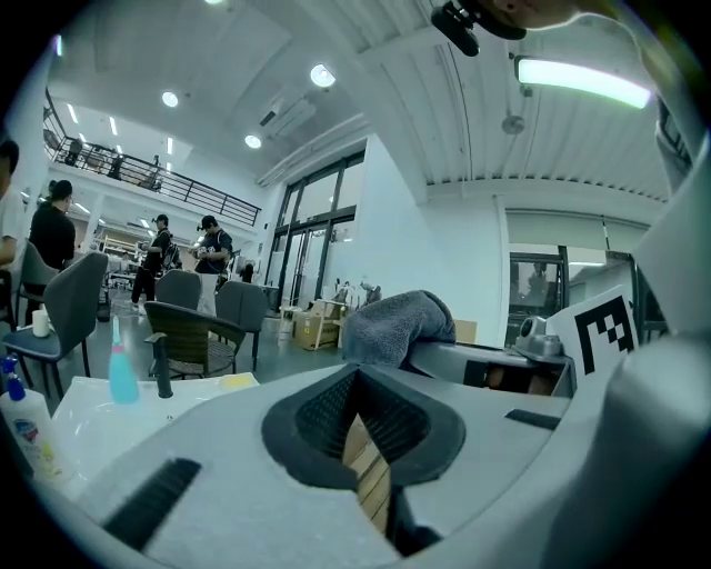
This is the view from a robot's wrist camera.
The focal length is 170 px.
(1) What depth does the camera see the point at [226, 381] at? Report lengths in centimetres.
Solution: Approx. 41.2cm
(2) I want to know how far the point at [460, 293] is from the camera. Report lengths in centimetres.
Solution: Approx. 194.1cm
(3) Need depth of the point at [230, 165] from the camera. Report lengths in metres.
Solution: Approx. 4.064m
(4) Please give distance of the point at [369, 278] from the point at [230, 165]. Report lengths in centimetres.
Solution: Approx. 586.3cm
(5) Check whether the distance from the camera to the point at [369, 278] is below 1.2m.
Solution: No
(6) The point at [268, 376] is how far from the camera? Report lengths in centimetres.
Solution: Approx. 131.7cm
